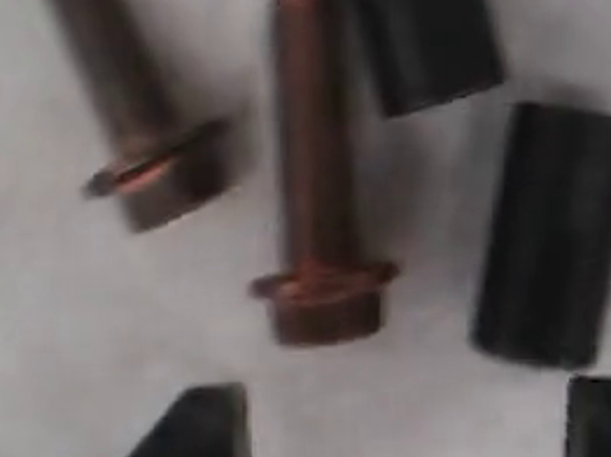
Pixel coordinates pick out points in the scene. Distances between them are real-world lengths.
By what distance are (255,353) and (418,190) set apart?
0.03 metres

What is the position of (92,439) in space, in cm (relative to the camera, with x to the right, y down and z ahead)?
(-3.0, 3.0, 17.1)

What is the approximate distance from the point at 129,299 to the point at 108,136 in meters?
0.03

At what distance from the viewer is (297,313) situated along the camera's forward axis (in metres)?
0.15

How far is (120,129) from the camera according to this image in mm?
155

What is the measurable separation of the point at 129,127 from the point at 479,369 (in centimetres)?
6.0

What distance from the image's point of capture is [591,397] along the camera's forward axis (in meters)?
0.11

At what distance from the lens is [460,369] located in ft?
0.55

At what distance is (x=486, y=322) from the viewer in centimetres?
15.5

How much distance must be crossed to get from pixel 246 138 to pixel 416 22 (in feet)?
0.10

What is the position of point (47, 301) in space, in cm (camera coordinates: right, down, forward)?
(-3.7, 1.0, 16.9)

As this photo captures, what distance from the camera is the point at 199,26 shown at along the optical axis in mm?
163

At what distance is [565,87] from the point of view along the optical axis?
0.16 m

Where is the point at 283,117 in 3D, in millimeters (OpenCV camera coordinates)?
(-3, -15, 159)

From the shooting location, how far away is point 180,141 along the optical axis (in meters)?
0.15

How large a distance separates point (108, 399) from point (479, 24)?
7.5 cm

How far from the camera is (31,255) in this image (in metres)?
0.17

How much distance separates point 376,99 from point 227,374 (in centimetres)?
4.5
